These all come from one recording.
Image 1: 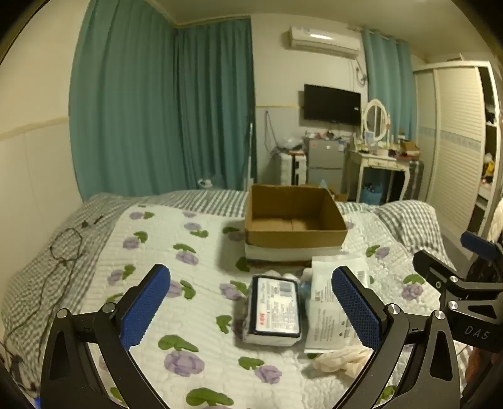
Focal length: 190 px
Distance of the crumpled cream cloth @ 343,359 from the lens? 19.3 cm
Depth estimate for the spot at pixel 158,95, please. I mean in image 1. 150.9 cm
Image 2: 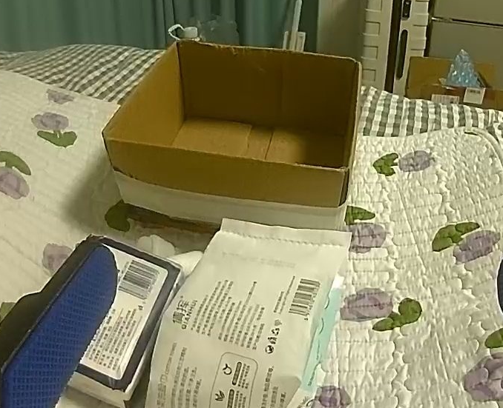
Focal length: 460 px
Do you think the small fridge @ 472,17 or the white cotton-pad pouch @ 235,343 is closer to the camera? The white cotton-pad pouch
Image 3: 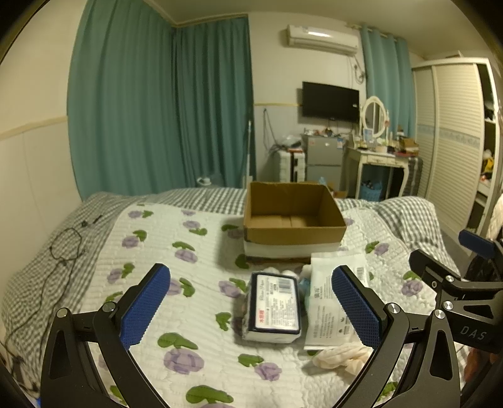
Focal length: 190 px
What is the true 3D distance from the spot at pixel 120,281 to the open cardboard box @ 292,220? 46.4 cm
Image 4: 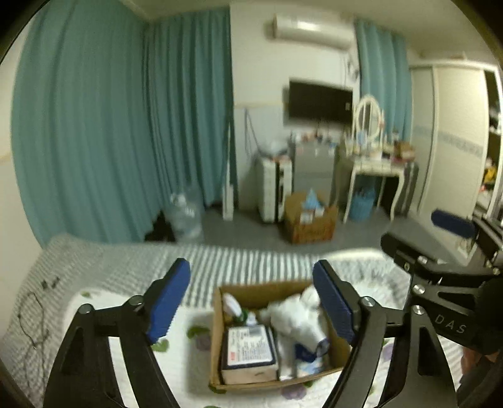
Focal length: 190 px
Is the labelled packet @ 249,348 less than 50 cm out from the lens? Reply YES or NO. YES
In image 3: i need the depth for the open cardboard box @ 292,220 55.4 cm
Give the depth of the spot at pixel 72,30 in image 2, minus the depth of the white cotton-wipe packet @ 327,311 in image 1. 141.5 cm
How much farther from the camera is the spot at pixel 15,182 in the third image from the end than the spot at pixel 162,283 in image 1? 35.0 cm
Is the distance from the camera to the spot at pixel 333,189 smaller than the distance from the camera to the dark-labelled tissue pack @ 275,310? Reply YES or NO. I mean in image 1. NO
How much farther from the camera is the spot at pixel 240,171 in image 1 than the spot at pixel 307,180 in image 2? 199.4 cm
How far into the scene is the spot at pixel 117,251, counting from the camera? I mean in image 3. 34.9 cm
